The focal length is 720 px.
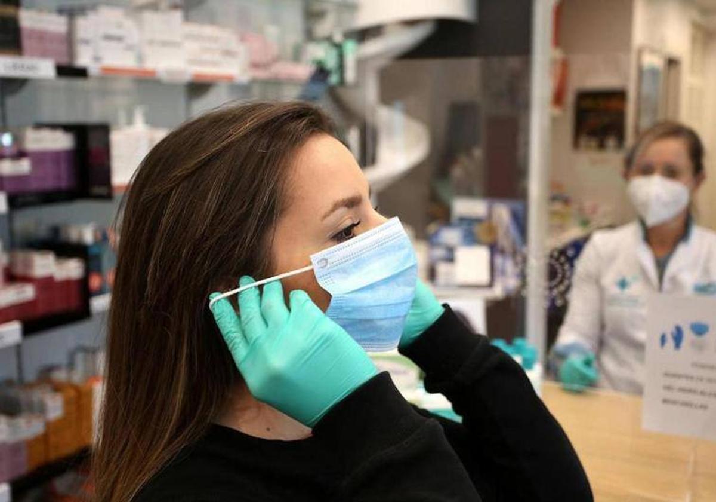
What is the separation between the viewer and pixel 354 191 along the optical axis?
1.03m

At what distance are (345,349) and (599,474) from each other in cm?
70

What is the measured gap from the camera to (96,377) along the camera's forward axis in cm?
268

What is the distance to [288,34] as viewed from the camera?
12.5 feet

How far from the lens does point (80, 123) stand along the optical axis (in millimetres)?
2484

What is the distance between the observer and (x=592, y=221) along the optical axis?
1974 millimetres

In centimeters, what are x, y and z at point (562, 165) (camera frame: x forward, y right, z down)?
(214, 60, -25)

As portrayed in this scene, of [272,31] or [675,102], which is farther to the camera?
[272,31]

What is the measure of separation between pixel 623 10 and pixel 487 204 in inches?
44.4

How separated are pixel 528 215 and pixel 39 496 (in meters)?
1.99

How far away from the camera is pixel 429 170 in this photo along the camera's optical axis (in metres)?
2.39

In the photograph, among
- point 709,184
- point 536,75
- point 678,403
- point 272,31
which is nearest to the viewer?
point 678,403

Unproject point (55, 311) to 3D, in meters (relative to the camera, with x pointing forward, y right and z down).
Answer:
(2.41, -1.01, 0.20)

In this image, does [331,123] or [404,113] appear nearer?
[331,123]

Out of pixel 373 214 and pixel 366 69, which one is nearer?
pixel 373 214

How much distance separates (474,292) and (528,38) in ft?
5.45

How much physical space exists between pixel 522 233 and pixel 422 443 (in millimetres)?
1335

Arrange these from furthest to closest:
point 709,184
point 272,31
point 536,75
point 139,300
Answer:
1. point 272,31
2. point 536,75
3. point 709,184
4. point 139,300

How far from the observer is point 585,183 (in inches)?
81.2

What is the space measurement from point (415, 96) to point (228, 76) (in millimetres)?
1012

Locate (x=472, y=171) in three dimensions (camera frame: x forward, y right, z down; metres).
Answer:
(2.34, 0.37, -0.26)

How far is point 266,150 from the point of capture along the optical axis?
3.23 ft

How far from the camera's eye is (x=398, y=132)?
93.8 inches
